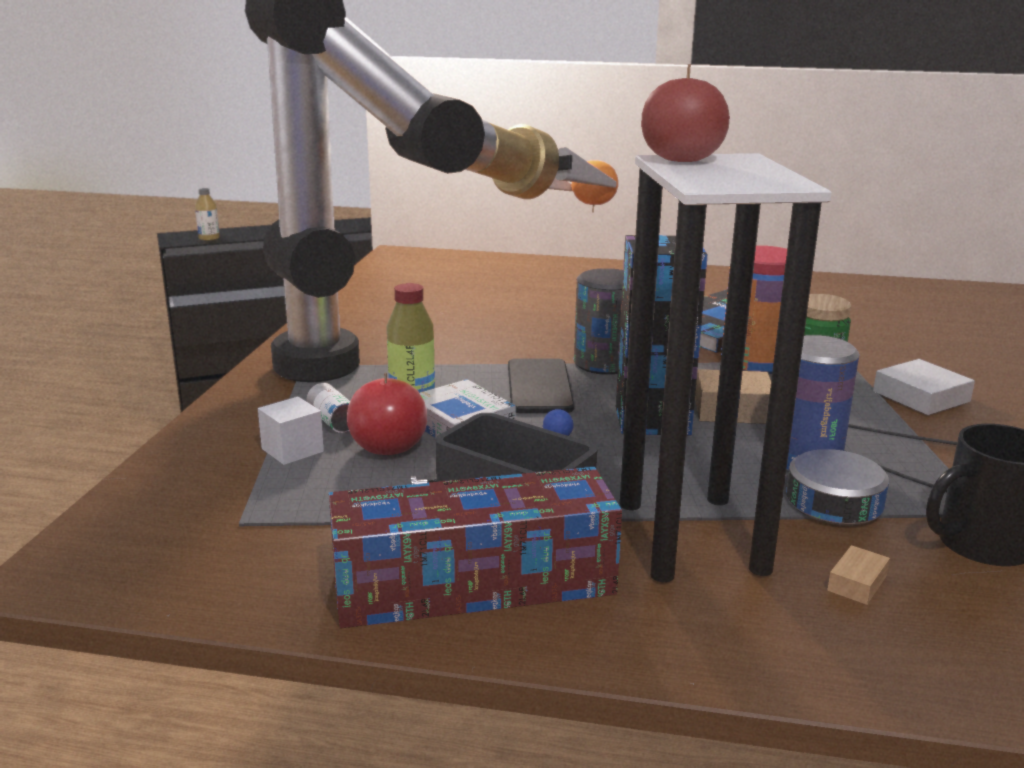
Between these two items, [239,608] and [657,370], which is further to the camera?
[657,370]

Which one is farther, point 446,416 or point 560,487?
point 446,416

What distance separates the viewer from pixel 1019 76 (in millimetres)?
1424

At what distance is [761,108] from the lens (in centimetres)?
150.5

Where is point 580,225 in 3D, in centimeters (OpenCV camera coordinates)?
(11.1, -25.8, 162.6)

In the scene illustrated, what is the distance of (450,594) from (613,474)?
0.857ft

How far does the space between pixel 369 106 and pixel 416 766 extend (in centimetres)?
123.8

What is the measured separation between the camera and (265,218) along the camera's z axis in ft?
18.148

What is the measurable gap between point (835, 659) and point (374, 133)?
1.193m

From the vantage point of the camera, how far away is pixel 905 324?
1.357m

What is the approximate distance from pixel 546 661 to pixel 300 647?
6.91 inches

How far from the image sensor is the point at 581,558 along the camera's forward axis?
75.5 cm

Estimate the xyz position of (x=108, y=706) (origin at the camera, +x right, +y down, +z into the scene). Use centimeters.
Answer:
(-78.4, 62.6, 194.4)

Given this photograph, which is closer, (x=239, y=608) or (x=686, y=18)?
(x=239, y=608)

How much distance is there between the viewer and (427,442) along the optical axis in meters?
1.008

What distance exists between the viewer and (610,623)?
0.742 m

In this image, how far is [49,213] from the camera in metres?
5.590
